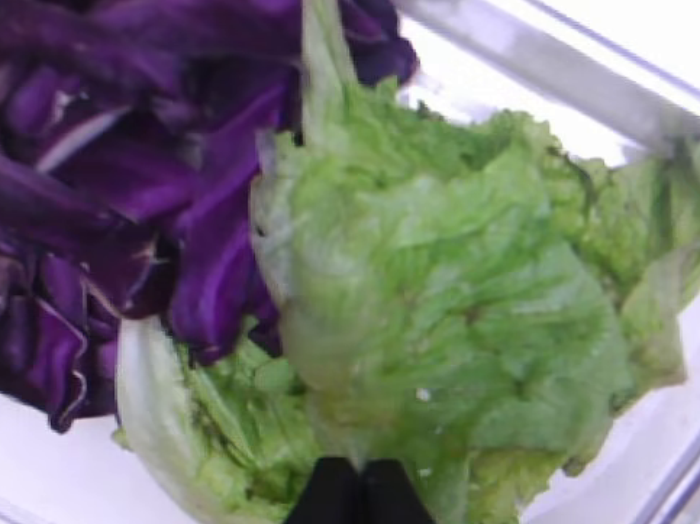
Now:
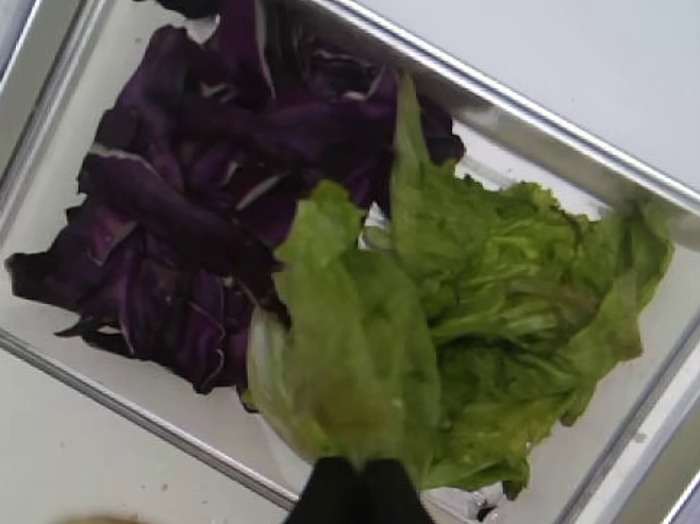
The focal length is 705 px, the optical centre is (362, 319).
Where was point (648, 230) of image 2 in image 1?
[699, 184]
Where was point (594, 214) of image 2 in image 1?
[615, 157]
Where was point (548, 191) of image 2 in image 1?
[544, 124]
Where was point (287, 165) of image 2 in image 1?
[127, 95]
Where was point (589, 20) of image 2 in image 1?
out of view
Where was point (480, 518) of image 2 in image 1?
out of view
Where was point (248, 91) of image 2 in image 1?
out of view
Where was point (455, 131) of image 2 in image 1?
[403, 31]
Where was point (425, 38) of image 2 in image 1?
out of view
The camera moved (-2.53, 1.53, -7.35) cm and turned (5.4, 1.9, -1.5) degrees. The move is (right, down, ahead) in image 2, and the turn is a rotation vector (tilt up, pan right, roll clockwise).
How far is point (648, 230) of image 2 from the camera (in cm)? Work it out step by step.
Match in image 1: (699, 184)
Lens distortion: small
Corrected for the turn = (699, 184) rotated by (-5.4, -1.9, 1.5) degrees = (669, 262)
Shift in y = 262 − 230 = 32 px
Pixels from centre = 262 − 319 = -57 px
Depth = (focal length × move down − pixels from centre × move ahead) ÷ shift = (705 × 1.53 − (-57) × (-7.35)) ÷ 32 = (1078.65 − 418.95) ÷ 32 = 659.7 ÷ 32 = 20.6 cm
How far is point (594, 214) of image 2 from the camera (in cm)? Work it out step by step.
Match in image 1: (615, 157)
Lens distortion: small
Corrected for the turn = (615, 157) rotated by (-5.4, -1.9, 1.5) degrees = (588, 233)
Shift in y = 233 − 214 = 19 px
Pixels from centre = 233 − 319 = -86 px
Depth = (focal length × move down − pixels from centre × move ahead) ÷ shift = (705 × 1.53 − (-86) × (-7.35)) ÷ 19 = (1078.65 − 632.1) ÷ 19 = 446.55 ÷ 19 = 23.5 cm
